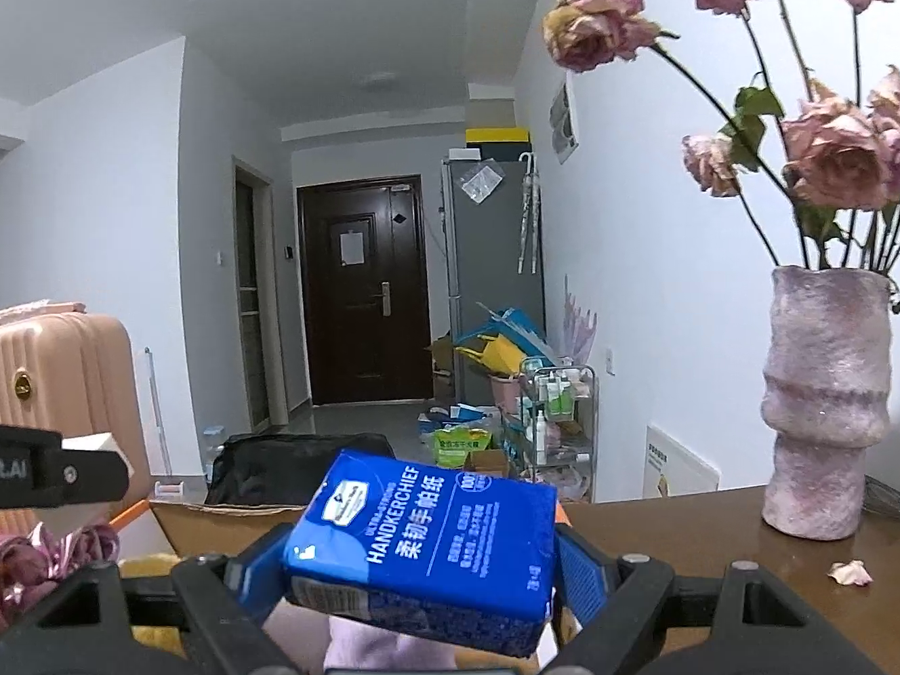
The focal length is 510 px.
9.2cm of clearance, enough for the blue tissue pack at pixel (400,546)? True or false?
True.
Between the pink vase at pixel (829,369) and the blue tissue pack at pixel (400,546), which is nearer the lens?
The blue tissue pack.
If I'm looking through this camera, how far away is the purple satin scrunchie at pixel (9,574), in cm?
17.8cm.
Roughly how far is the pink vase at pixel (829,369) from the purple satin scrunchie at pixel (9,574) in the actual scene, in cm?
56.5cm.
